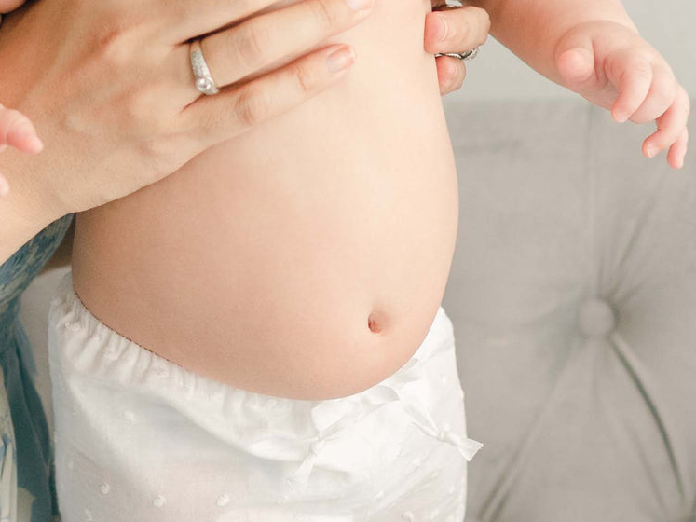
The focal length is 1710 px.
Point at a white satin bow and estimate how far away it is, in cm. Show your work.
Pixel: (382, 394)
Edge pixels: (316, 430), (425, 406)
Span in the image = sqrt((425 - 316)^2 + (430 - 406)^2) = 112 px
True span ≈ 4.1 cm
Distance from the camera = focal length * true span / span in the image = 1710 * 4.1 / 112 = 62.6 cm
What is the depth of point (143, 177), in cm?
57.1
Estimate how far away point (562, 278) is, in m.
0.768
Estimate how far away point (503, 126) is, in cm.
76.7
